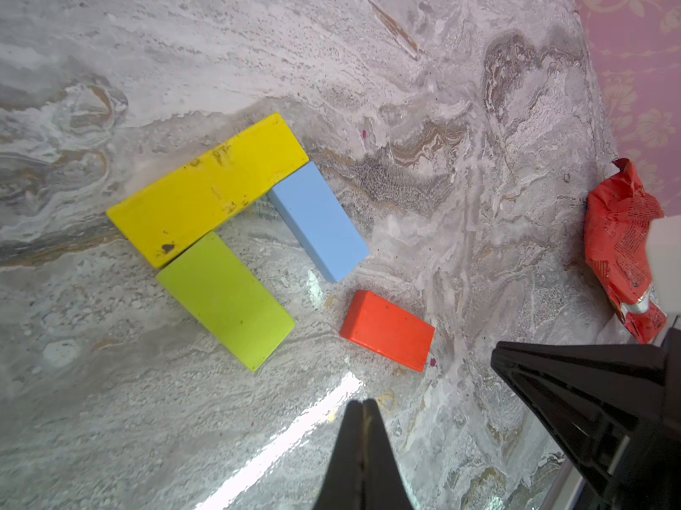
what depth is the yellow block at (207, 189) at Approximately 139 millimetres
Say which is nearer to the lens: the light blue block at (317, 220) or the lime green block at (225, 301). The lime green block
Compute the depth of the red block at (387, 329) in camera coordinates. Approximately 176 millimetres
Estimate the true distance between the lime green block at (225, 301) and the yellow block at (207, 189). Approximately 49 millimetres
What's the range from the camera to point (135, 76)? Approximately 142 millimetres
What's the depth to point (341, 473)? Approximately 66 millimetres
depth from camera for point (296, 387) Approximately 166 millimetres
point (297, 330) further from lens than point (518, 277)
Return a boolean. False
